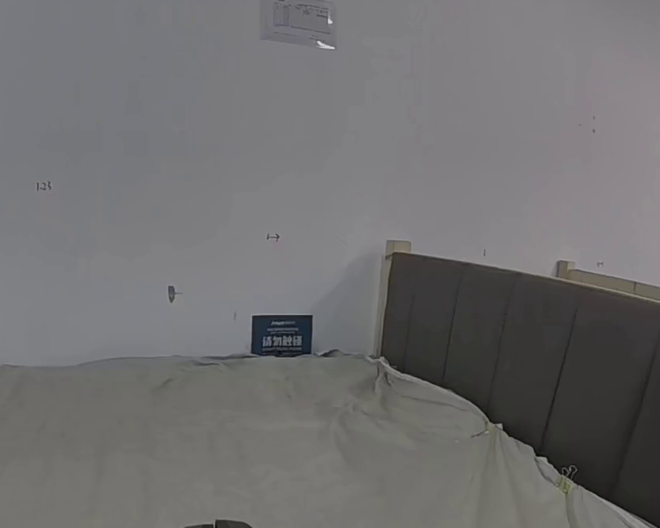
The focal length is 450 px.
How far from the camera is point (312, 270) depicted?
1.267m

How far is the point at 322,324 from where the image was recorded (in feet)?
4.237

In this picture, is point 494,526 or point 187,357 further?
point 187,357

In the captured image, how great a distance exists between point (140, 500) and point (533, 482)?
0.560 metres

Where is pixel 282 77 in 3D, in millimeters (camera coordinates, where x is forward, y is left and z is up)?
(1189, 110, 522)

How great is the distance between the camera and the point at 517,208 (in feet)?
5.074

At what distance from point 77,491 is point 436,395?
2.228ft

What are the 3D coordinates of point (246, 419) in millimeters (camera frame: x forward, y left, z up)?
(755, 145, -278)

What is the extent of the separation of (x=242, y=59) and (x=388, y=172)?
525mm

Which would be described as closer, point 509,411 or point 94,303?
point 509,411

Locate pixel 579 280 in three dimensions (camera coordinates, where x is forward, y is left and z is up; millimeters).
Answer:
(1595, -972, -29)

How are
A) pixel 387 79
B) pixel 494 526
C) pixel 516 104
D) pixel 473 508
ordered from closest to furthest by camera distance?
pixel 494 526 → pixel 473 508 → pixel 387 79 → pixel 516 104

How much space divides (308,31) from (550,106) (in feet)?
3.214

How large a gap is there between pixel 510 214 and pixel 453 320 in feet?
2.504

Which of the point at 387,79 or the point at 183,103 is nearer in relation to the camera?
the point at 183,103

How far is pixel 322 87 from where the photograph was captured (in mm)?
1236

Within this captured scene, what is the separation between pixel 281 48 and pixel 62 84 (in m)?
0.599

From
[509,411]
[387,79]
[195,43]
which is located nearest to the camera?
[509,411]

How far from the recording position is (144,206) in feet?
3.525

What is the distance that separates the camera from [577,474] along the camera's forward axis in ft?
1.873

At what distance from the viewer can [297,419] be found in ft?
2.541

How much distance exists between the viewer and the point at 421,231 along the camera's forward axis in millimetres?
1394

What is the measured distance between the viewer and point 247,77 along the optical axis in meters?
1.152
